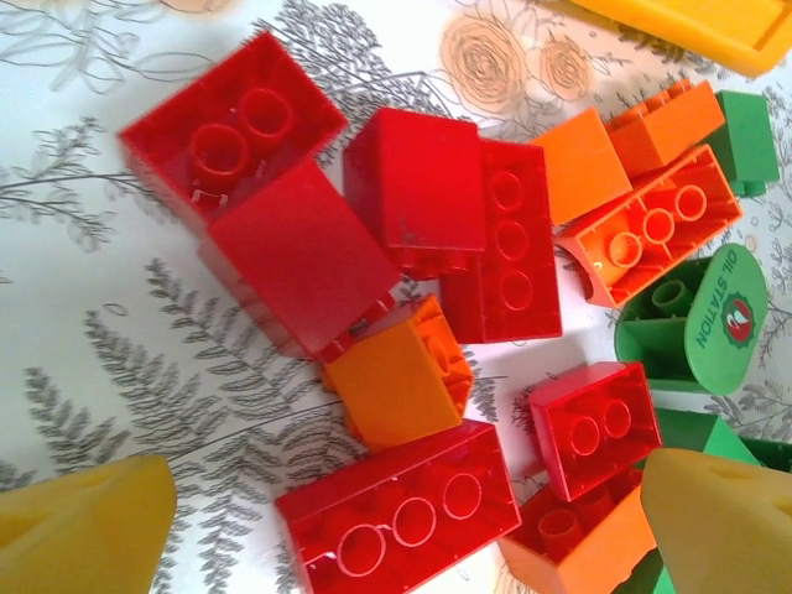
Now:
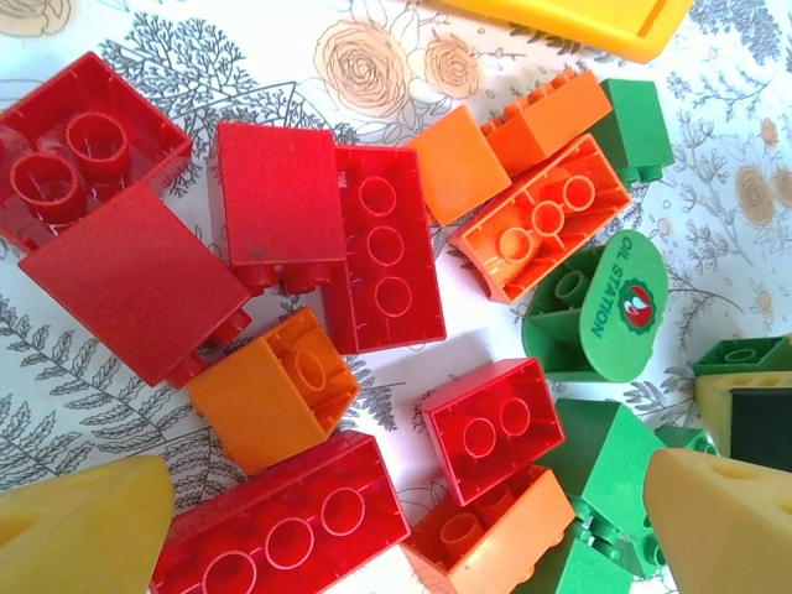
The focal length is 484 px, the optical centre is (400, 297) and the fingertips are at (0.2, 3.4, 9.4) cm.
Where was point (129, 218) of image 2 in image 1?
[300, 192]
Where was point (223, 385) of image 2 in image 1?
[363, 363]
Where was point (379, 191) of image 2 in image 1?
[509, 186]
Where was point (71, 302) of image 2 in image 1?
[245, 269]
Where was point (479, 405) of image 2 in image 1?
[585, 404]
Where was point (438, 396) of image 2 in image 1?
[545, 392]
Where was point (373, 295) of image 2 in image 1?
[498, 287]
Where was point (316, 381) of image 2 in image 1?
[444, 367]
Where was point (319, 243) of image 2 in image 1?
[465, 232]
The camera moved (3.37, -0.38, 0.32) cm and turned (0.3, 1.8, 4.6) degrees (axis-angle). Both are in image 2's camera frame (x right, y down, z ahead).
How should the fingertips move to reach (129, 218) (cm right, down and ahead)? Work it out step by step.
Match in image 1: (300, 192)
Lens distortion: small
Without the rotation = (300, 192) rotated by (-0.3, -1.8, -4.6) degrees = (276, 203)
Shift in x = 276 - 129 = 147 px
Pixels from centre = 276 - 400 = -124 px
Depth = (focal length × move right - pixels from centre × move ahead) / shift = (484 × 3.37 - (-124) × 0.32) / 147 = (1631.08 - (-39.68)) / 147 = 1670.76 / 147 = 11.4 cm
Right of the camera = (x - centre x) × depth / focal length = (129 - 400) × 11.4 / 484 = -6.4 cm
Down from the camera = (y - centre y) × depth / focal length = (218 - 297) × 11.4 / 484 = -1.9 cm
Offset = (right, down, depth) - fingertips = (-6.4, -1.9, 11.4) - (0.2, 3.4, 9.4) = (-6.6, -5.3, 2.0) cm
Between the fingers? no
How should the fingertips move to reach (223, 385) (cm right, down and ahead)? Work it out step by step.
Match in image 1: (363, 363)
Lens distortion: small
Without the rotation = (363, 363) rotated by (-0.3, -1.8, -4.6) degrees = (353, 369)
Shift in x = 353 - 223 = 130 px
Pixels from centre = 353 - 400 = -47 px
Depth = (focal length × move right - pixels from centre × move ahead) / shift = (484 × 3.37 - (-47) × 0.32) / 130 = (1631.08 - (-15.04)) / 130 = 1646.12 / 130 = 12.7 cm
Right of the camera = (x - centre x) × depth / focal length = (223 - 400) × 12.7 / 484 = -4.6 cm
Down from the camera = (y - centre y) × depth / focal length = (385 - 297) × 12.7 / 484 = 2.3 cm
Offset = (right, down, depth) - fingertips = (-4.6, 2.3, 12.7) - (0.2, 3.4, 9.4) = (-4.8, -1.1, 3.3) cm
Between the fingers? no
